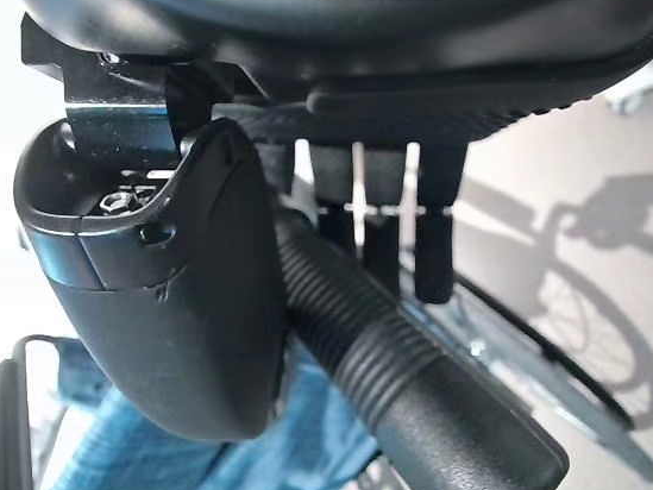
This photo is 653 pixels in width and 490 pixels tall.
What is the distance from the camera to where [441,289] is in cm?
13.5

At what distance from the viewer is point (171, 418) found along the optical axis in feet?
0.224

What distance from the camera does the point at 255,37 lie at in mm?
49

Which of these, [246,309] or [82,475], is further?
[82,475]

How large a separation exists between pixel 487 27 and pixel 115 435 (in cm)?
13.0

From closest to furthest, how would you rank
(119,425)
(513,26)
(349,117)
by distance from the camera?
1. (513,26)
2. (349,117)
3. (119,425)

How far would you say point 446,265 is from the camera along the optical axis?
0.444ft

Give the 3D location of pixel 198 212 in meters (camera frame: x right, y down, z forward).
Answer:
(-0.020, -0.005, 0.055)

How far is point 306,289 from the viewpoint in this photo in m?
0.087

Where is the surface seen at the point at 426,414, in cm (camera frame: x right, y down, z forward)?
(2.0, 3.4, 6.9)

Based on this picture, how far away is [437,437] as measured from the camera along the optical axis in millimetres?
67

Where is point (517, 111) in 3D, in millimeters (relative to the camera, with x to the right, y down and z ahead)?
(36, -25, 68)

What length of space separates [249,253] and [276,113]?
3.6 centimetres

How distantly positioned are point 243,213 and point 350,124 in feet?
0.108

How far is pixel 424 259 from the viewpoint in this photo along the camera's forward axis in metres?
0.135

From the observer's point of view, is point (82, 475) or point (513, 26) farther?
point (82, 475)

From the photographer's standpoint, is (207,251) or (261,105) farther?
(261,105)

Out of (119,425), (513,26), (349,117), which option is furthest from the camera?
(119,425)

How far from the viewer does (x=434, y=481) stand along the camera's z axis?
0.065 metres

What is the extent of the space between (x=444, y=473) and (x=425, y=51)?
72mm

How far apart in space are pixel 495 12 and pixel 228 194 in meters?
0.046

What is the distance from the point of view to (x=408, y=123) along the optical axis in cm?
7.5
